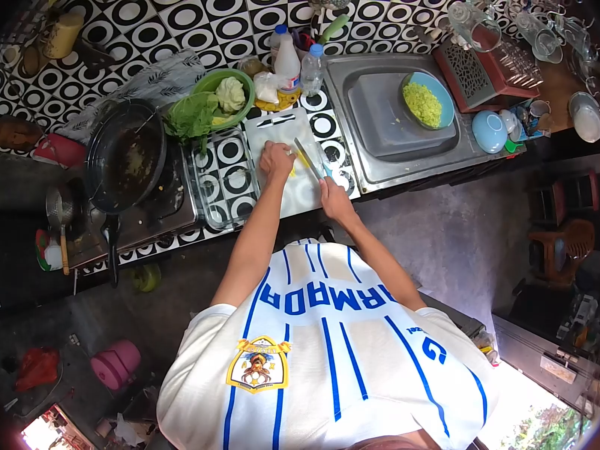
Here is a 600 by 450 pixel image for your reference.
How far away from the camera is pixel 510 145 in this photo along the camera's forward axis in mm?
694

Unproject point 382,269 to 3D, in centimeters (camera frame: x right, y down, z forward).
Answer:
(18.0, 9.8, 47.6)

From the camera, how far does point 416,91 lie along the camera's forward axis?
0.584 metres

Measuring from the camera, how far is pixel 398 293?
0.432 metres

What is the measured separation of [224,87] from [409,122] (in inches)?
24.17

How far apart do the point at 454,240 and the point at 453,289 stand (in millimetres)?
435

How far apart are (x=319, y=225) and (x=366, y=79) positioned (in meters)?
0.966

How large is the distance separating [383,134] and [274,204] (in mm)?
434

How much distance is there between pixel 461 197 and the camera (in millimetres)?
1632

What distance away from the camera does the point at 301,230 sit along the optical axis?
144.3 cm

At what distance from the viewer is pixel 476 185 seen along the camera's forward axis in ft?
5.684

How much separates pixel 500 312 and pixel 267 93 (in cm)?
304.9

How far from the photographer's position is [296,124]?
67.7 cm

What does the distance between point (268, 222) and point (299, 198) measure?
0.810 ft

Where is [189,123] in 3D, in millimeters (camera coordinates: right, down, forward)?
(-278, -251, 489)

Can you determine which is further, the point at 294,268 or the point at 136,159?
the point at 136,159

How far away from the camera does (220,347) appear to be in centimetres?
22.6

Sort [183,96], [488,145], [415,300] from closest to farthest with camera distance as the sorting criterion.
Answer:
1. [415,300]
2. [183,96]
3. [488,145]

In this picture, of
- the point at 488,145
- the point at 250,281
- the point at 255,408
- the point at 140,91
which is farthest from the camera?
the point at 488,145

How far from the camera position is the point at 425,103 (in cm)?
56.9

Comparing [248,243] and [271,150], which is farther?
[271,150]

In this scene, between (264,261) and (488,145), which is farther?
(488,145)

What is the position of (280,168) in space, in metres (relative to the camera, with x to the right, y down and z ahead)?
(-0.048, -0.141, 0.562)
